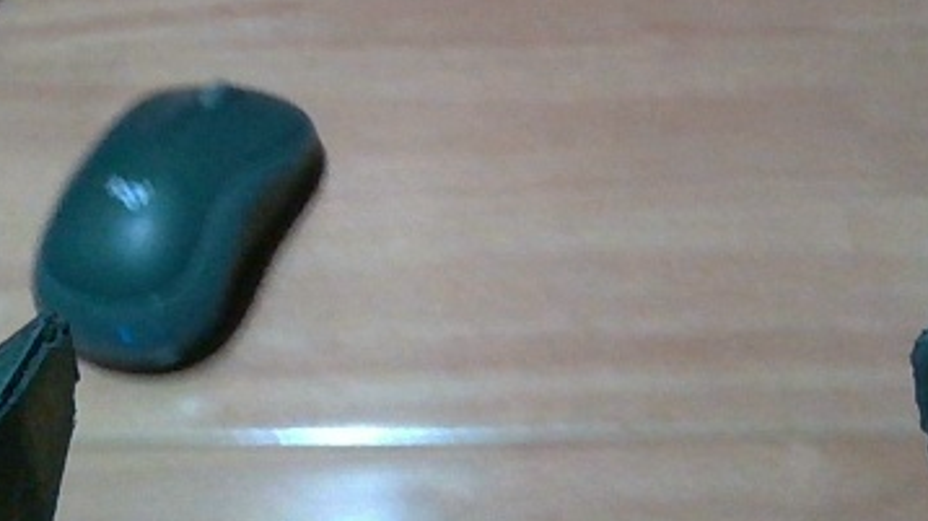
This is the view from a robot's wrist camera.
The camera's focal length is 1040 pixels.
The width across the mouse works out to 5.9 centimeters.
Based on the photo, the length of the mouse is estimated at 8.9 centimeters.
